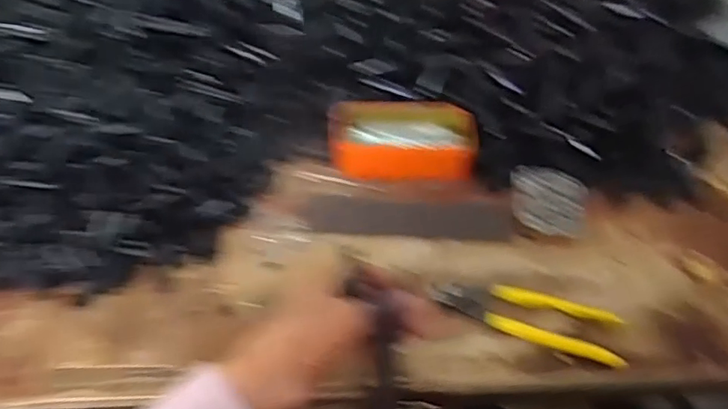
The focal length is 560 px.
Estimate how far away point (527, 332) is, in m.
0.511
